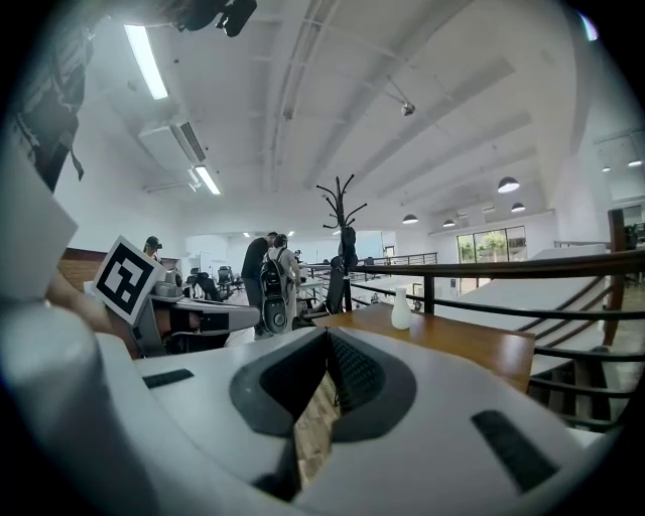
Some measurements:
**Question:** What is the depth value of the flower pot at column 401, row 310? Answer in a sentence.
**Answer:** The depth of the flower pot at column 401, row 310 is 0.68m.

**Question:** How far off is pixel column 279, row 246 from whoever took this picture? Answer in a sentence.
**Answer:** Measured from the camera, pixel column 279, row 246 is 2.06m away.

**Question:** Which is the far one, pixel column 212, row 289 or pixel column 414, row 312? Answer in a sentence.
**Answer:** Out of pixel column 212, row 289 and pixel column 414, row 312, the one further from the camera is pixel column 212, row 289.

